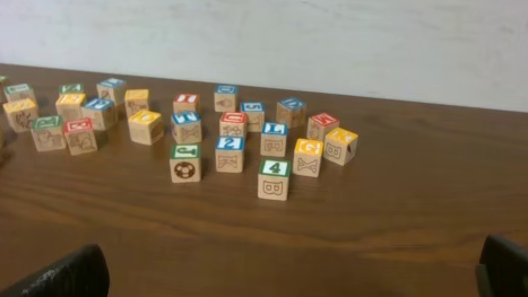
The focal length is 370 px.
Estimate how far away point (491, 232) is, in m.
0.359
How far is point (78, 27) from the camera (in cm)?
60.2
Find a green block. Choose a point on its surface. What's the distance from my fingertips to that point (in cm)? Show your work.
Where the fingertips would meet: pixel (285, 276), depth: about 9.5 cm
Green block: pixel (273, 167), depth: about 37.5 cm
Ahead = object depth - fingertip depth = 37.5 - 9.5 = 28.0 cm
Right of the fingertips: about -1.3 cm
Down from the fingertips: about -0.8 cm
Total distance = sqrt(ahead^2 + right^2 + down^2) = sqrt(28.0^2 + (-1.3)^2 + (-0.8)^2) = 28.0 cm
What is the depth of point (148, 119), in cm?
44.3
